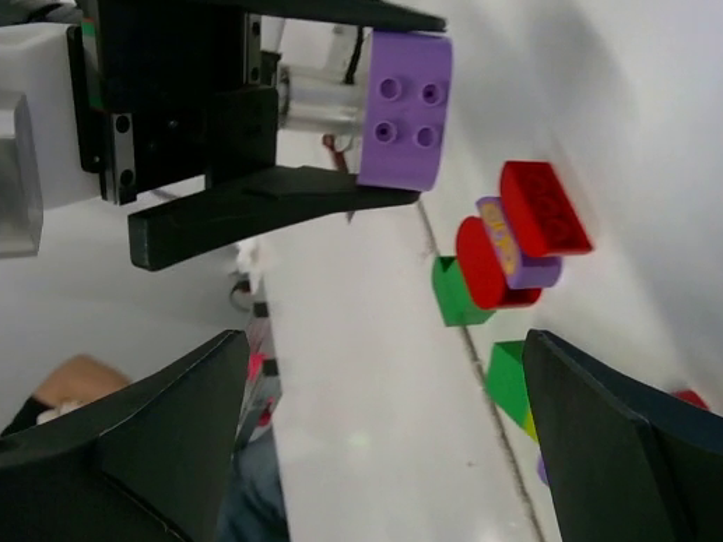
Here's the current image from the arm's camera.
* **the purple lego near column 410, row 71 distance from fingertips:** 0.112 meters
